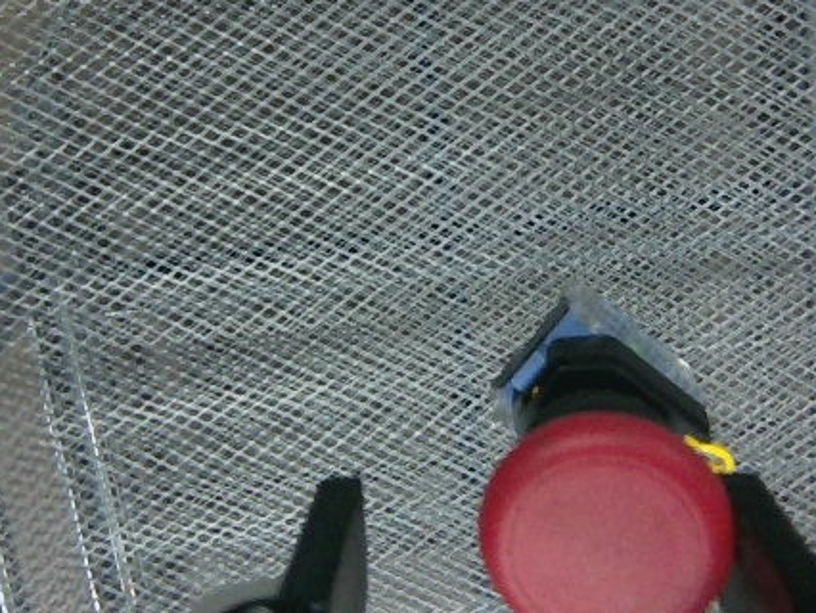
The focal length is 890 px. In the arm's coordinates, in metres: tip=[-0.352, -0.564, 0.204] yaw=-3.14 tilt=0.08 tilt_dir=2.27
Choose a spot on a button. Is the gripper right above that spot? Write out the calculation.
Button: at (610, 543)
Going straight down, the gripper lands at: (538, 526)
Error right in the image ≈ 0.008 m
Error up in the image ≈ 0.010 m
Image right, in the arm's axes = (cos(yaw), sin(yaw)) = (cos(-3.14), sin(-3.14)) = (-1.000, -0.002)
Image up, in the arm's axes = (-sin(yaw), cos(yaw)) = (0.002, -1.000)
Move = error right × image right + error up × image up = 0.008 × (-1.000, -0.002) + 0.010 × (0.002, -1.000) = (-0.008, -0.010) m
New position = tip + move = (-0.352, -0.564) + (-0.008, -0.010) = (-0.360, -0.574) m
Distance to move = √((-0.008)² + (-0.010)²) = 0.013 m
Lined up (within 0.02 m)? 0.013 < 0.02, so yes
